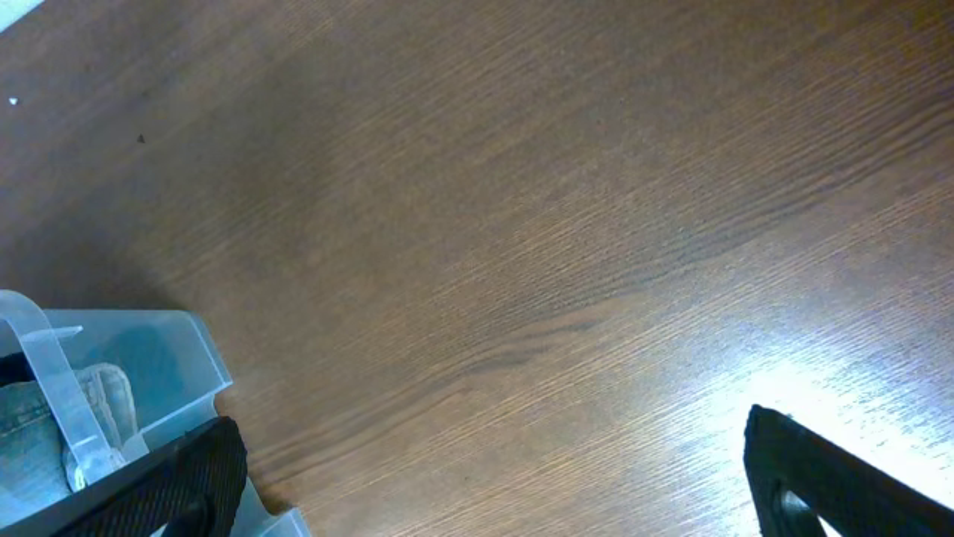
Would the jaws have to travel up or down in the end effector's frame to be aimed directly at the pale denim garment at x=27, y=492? down
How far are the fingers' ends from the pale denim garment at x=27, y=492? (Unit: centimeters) about 28.3 centimetres
